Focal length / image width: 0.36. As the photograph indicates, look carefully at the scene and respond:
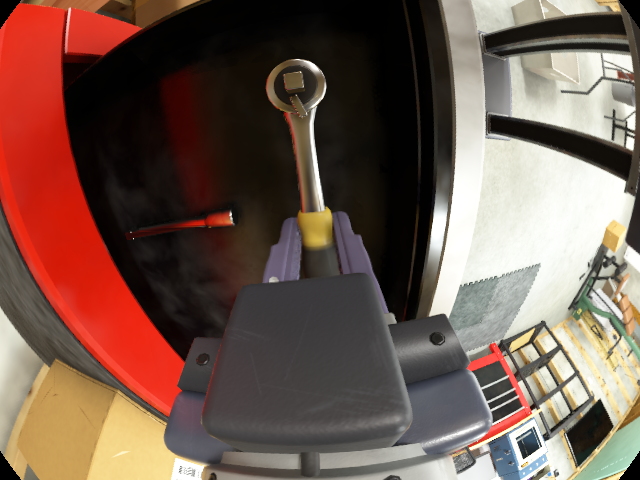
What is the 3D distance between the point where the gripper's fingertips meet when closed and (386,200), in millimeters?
78

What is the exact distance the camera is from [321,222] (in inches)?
5.79

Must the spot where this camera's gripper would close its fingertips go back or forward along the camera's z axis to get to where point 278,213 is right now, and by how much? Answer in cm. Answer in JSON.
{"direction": "forward", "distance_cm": 3.9}

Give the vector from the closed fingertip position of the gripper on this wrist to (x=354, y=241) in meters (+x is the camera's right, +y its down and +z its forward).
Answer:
(0.021, 0.012, -0.044)

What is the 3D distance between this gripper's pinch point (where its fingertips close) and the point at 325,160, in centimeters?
5.8

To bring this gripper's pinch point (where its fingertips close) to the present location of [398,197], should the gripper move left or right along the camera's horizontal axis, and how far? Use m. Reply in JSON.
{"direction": "right", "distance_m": 0.068}

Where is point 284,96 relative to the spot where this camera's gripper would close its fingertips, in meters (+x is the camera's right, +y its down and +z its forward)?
(-0.017, -0.068, -0.060)

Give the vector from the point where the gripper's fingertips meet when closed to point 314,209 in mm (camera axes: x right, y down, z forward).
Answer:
(-1, -8, -23)

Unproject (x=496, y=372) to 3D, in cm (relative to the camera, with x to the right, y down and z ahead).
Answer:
(185.7, 139.4, 164.1)

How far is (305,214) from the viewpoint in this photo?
0.147 meters

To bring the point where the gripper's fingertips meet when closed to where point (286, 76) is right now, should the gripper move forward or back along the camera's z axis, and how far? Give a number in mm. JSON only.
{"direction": "back", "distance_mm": 75}

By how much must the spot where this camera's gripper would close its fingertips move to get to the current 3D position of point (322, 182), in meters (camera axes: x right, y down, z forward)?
(0.005, -0.039, 0.026)

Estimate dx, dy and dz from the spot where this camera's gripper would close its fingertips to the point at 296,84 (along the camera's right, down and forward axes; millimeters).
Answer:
(-9, -65, -73)

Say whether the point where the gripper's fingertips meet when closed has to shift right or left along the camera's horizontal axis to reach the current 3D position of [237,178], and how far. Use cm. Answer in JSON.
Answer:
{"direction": "left", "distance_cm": 7.0}

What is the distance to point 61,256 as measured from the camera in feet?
0.264

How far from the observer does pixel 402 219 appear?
18.0cm

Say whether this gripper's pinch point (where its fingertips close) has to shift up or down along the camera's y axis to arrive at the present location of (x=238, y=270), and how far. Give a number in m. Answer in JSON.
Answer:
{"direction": "down", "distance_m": 0.044}

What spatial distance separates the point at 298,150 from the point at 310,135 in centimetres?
1.1

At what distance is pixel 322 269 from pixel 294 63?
134 mm
